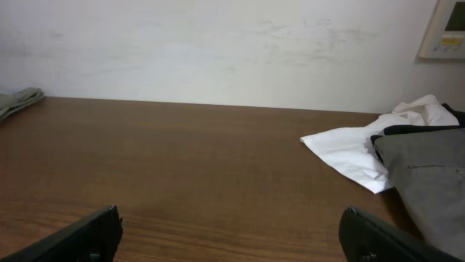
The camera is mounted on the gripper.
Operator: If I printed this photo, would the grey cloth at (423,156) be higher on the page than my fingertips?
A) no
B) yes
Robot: B) yes
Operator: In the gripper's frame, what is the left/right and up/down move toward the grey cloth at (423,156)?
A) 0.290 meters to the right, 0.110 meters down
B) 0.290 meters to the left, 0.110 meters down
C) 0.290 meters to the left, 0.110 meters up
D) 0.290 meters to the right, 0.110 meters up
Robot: A) 0.290 meters to the right, 0.110 meters down
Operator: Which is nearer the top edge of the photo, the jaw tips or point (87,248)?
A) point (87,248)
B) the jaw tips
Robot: B) the jaw tips
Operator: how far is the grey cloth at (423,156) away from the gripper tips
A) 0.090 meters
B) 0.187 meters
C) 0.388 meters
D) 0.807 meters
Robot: C) 0.388 meters
